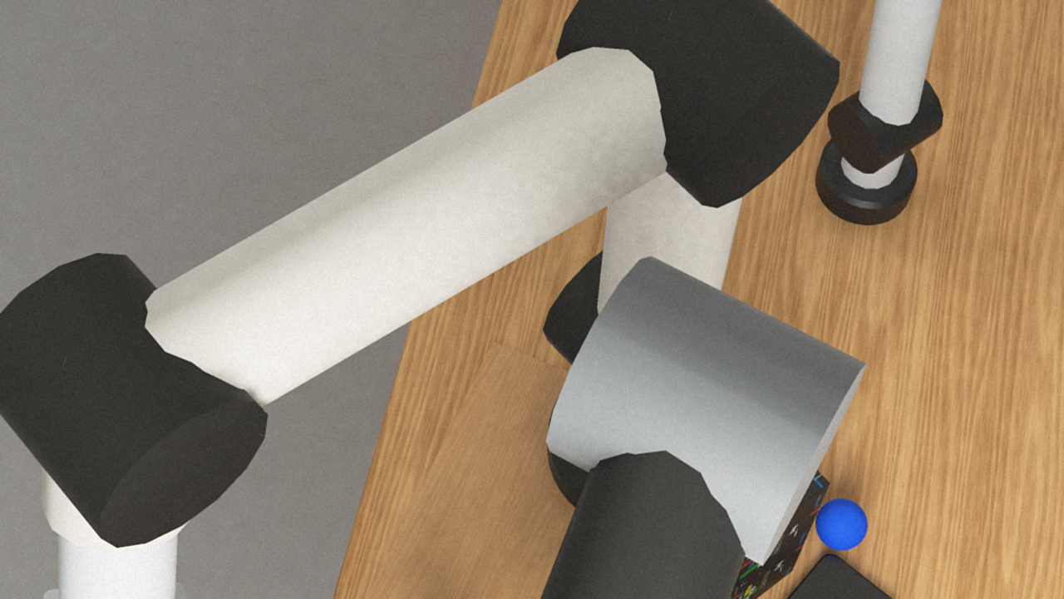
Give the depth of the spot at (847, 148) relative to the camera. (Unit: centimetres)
146.3

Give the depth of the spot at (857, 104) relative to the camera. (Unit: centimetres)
143.0

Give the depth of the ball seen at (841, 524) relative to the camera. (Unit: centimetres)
135.8

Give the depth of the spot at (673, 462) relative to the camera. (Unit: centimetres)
74.6

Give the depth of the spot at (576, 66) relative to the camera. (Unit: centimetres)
93.5

